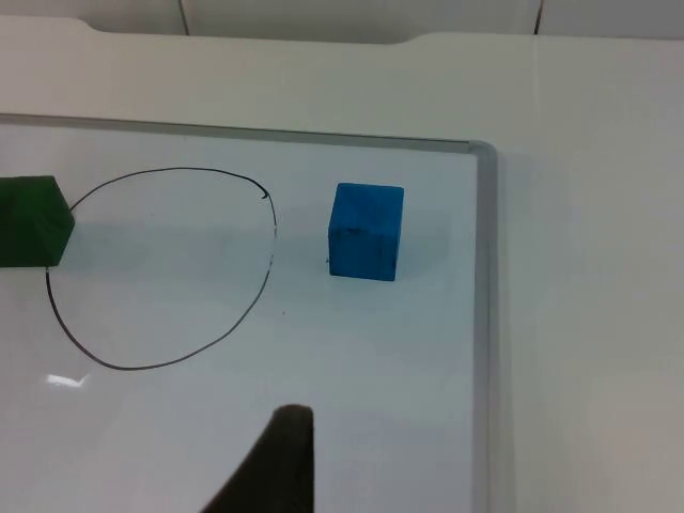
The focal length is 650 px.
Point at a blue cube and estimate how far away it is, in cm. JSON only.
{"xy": [364, 231], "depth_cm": 44.1}
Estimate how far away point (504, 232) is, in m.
0.512
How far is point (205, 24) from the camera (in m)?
0.762
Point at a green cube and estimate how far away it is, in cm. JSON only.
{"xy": [32, 220], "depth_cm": 46.3}
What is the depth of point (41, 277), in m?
0.493
